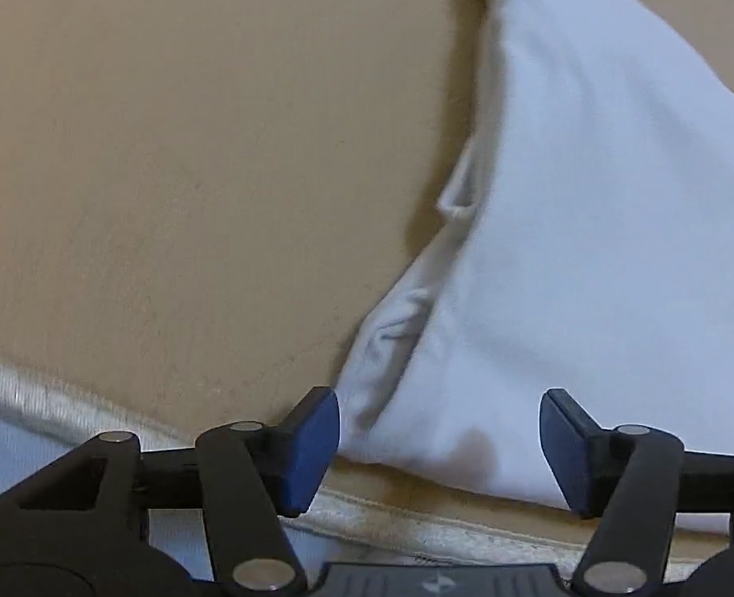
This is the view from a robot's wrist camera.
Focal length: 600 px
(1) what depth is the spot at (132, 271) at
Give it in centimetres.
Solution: 18
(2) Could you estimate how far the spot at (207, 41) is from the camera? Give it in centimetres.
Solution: 21
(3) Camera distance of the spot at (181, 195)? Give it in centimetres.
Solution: 19
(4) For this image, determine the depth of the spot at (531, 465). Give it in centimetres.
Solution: 18
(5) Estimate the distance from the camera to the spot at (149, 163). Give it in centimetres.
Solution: 19
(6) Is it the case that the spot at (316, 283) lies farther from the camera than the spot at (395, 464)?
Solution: Yes.
